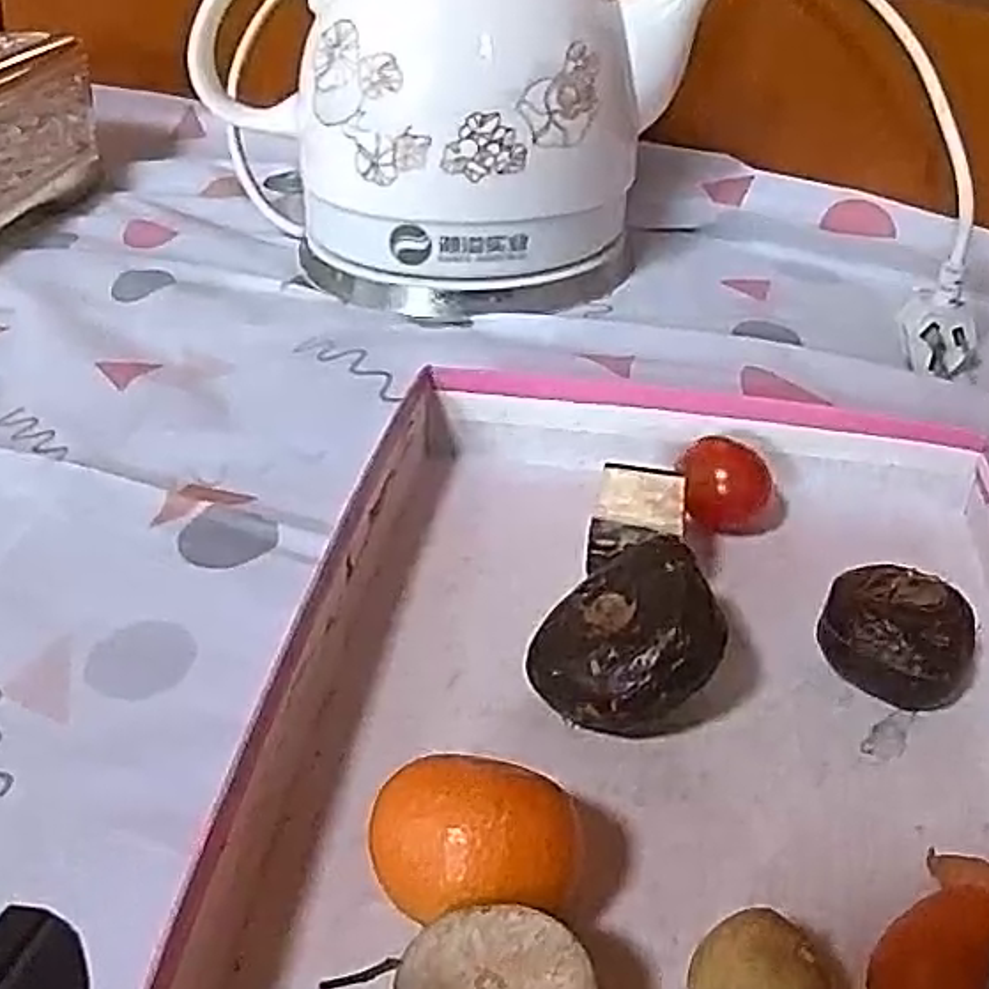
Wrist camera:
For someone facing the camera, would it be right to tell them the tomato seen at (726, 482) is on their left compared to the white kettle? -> yes
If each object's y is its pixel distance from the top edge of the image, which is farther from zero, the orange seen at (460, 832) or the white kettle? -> the orange
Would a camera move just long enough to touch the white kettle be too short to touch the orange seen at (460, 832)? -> no
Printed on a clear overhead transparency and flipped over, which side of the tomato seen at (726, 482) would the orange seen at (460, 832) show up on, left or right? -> right
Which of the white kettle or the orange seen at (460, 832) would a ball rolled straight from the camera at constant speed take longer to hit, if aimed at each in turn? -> the white kettle
